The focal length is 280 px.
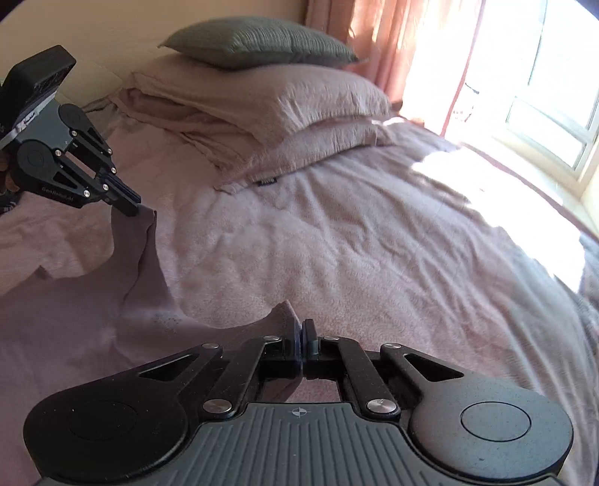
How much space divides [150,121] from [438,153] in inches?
30.74

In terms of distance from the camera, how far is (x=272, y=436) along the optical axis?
49 millimetres

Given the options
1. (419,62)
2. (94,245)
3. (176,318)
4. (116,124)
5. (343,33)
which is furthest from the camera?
(343,33)

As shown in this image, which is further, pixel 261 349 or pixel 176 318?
pixel 176 318

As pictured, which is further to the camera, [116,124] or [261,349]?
[116,124]

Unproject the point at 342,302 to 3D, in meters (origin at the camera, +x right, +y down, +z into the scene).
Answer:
(0.043, 0.042, 0.277)

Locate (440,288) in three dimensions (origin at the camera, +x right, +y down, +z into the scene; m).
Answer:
(0.180, 0.036, 0.324)

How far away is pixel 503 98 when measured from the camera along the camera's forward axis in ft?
4.696

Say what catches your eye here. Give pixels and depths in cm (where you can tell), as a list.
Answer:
- grey cushion [258, 46]: 42.8 cm
- bright window [543, 93]

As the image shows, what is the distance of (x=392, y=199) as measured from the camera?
451mm

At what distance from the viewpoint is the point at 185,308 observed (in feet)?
0.845

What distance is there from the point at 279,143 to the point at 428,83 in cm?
124.2

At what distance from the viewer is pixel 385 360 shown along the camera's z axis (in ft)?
0.283

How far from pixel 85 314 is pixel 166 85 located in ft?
2.026

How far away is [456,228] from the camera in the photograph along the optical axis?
0.432 m

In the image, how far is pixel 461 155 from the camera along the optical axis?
72.7 centimetres

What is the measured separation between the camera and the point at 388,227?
40.0 centimetres

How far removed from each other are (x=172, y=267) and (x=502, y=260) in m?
0.501
